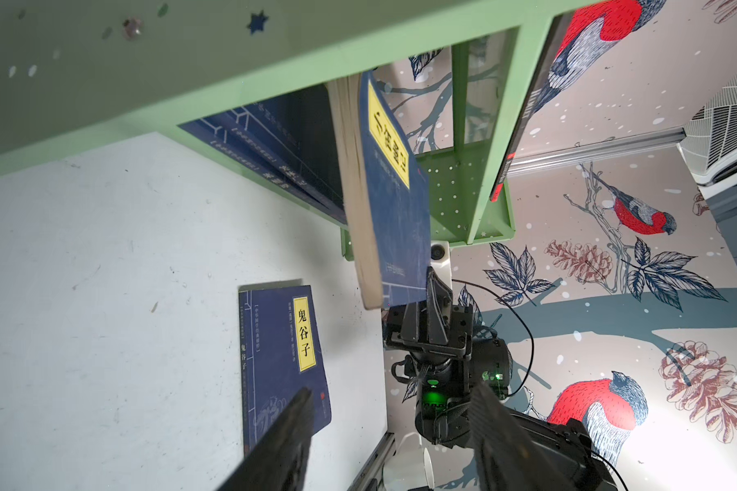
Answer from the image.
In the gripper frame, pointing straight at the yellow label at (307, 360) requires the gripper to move down.
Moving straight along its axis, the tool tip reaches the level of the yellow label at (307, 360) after 213 mm.
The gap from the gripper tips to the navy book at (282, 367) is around 299 mm.
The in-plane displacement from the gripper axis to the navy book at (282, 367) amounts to 132 mm to the left and 198 mm down.
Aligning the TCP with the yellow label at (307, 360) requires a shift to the left.
